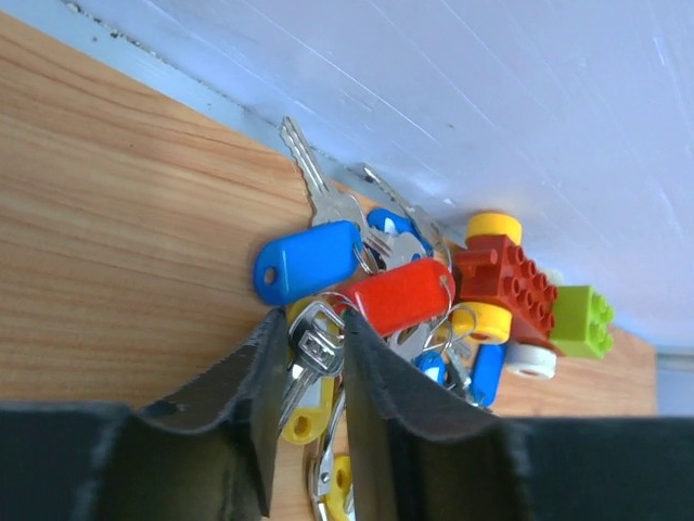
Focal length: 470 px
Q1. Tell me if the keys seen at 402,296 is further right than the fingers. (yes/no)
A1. yes

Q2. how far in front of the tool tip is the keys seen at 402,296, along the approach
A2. I'd say 11 mm.

